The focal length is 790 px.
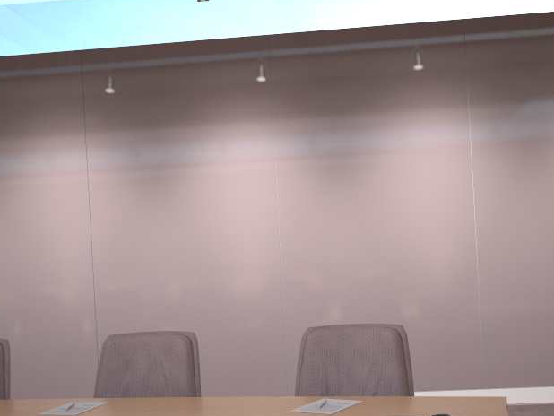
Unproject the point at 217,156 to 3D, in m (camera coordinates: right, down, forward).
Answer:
(-0.48, -0.41, 6.49)

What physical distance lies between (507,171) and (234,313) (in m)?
2.44

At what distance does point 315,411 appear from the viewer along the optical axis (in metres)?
2.70

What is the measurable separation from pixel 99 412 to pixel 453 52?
14.4 feet

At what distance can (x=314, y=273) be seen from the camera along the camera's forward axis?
20.8 ft

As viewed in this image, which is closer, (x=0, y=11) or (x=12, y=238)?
(x=12, y=238)

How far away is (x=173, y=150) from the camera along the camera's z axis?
6.54m

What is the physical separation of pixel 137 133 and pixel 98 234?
892mm

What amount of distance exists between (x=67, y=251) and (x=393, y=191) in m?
2.71

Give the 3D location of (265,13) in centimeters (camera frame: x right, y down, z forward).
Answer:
(-9, -164, 683)

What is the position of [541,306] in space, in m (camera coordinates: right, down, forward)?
(2.06, 0.77, 6.10)

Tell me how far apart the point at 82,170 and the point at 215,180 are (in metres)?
1.11

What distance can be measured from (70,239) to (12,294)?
0.67 meters

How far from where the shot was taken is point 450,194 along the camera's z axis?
6230mm

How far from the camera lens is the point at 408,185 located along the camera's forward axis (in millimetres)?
6275

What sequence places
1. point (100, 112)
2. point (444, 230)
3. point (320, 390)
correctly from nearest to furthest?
1. point (320, 390)
2. point (444, 230)
3. point (100, 112)

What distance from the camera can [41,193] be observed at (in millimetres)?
6671

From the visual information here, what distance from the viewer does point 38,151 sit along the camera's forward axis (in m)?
6.69

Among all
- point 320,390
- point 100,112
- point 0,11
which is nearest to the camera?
point 320,390

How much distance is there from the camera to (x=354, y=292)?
6293 millimetres

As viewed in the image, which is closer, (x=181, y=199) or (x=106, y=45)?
(x=181, y=199)

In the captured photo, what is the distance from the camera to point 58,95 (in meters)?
6.69

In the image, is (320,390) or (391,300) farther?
(391,300)
